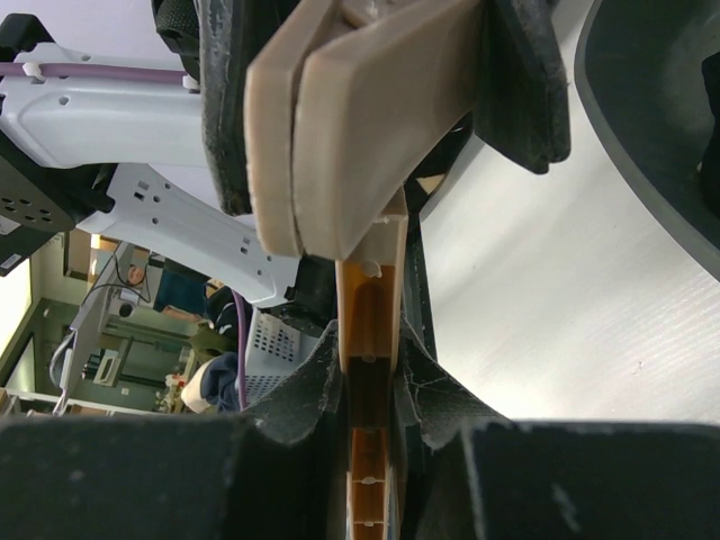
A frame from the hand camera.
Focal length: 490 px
The distance from the camera to pixel [681, 327] is 244 millimetres.
From the camera's viewpoint, the farther of pixel [488, 348] and pixel [478, 167] is pixel [478, 167].
From the camera's viewpoint, the closer of pixel [153, 331] and pixel [215, 73] is pixel [215, 73].
The camera's distance to pixel [74, 55] comes out to 296 millimetres.
From the lens, pixel [332, 350] is about 112 millimetres away.
